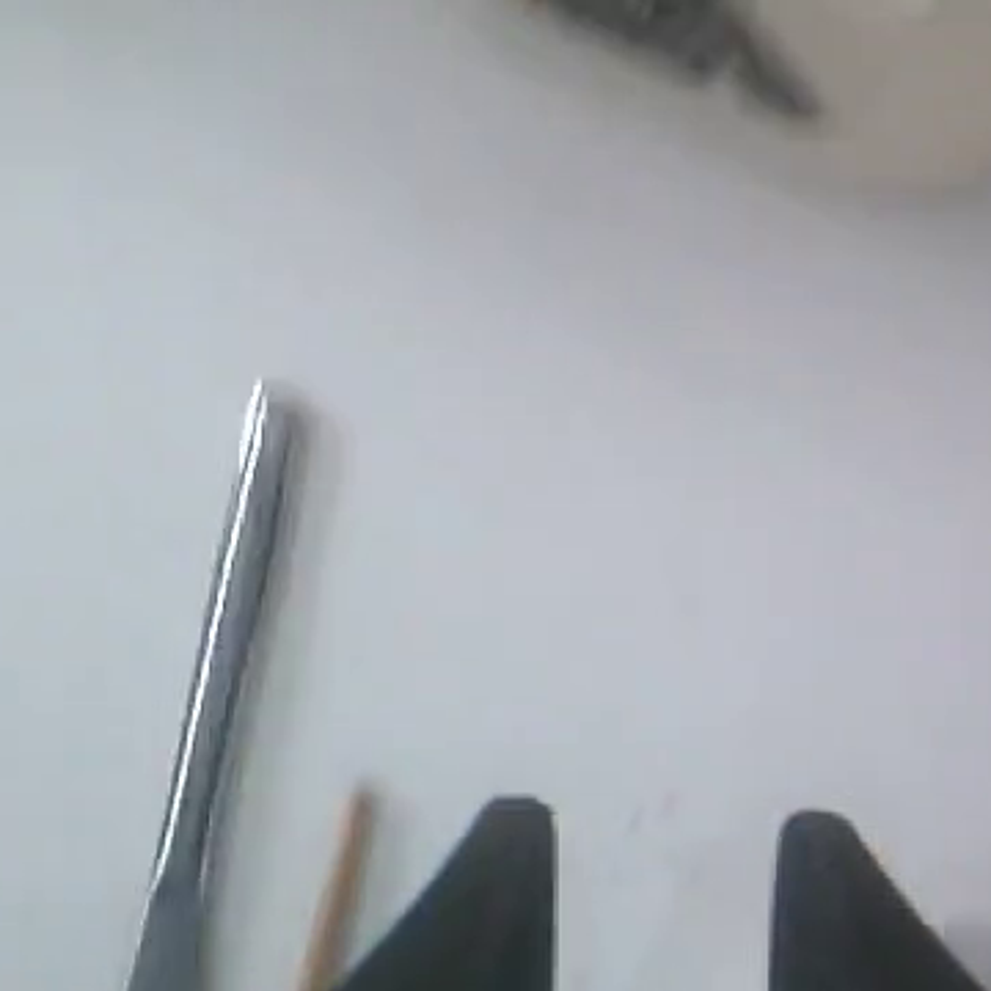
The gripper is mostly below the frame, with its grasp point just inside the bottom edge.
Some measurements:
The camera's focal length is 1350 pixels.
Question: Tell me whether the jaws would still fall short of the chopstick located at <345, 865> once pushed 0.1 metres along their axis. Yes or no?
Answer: yes

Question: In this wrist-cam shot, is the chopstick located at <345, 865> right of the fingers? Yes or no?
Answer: no

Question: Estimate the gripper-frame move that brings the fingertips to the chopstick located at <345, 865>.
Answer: left by 0.068 metres / down by 0.082 metres / forward by 0.150 metres

